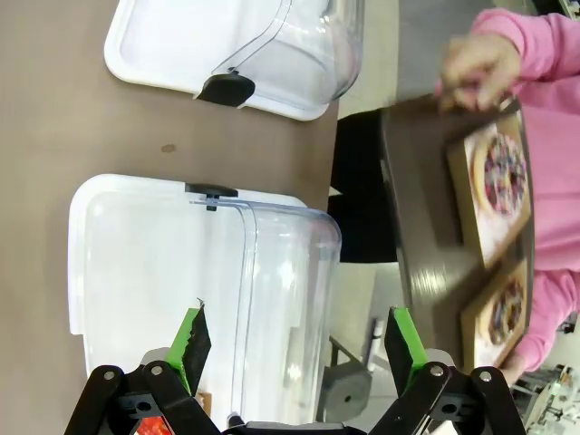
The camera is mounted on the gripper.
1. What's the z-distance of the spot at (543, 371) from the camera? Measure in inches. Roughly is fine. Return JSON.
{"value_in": 142}
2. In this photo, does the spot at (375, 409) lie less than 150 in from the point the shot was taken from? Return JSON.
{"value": true}
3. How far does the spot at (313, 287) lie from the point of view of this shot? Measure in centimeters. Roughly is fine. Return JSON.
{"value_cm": 46}
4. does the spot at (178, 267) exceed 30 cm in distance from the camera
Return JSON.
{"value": true}
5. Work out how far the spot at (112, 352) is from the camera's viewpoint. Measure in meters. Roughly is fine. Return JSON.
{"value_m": 0.34}
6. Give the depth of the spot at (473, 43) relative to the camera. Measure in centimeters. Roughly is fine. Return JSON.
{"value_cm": 27}
